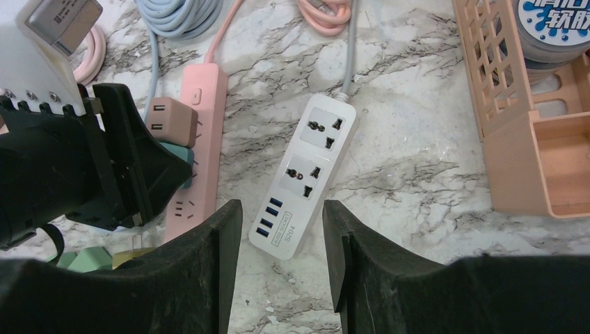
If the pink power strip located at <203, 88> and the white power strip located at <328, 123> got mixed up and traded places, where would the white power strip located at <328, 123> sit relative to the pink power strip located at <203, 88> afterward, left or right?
left
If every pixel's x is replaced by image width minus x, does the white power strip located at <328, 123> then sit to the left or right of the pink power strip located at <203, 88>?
left
